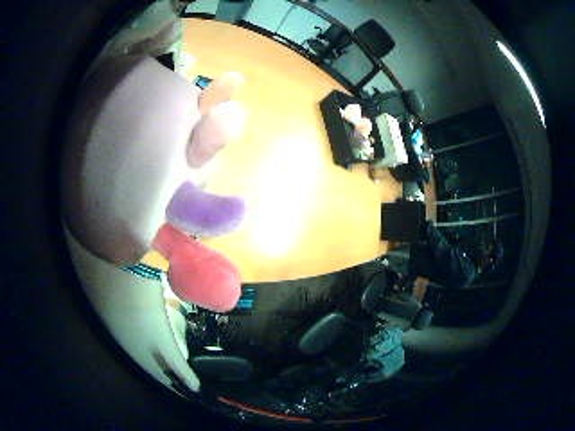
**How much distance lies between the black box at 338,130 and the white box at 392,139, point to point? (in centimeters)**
39.1 centimetres

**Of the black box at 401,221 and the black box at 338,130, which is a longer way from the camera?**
the black box at 401,221

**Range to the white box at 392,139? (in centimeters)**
73.1 centimetres

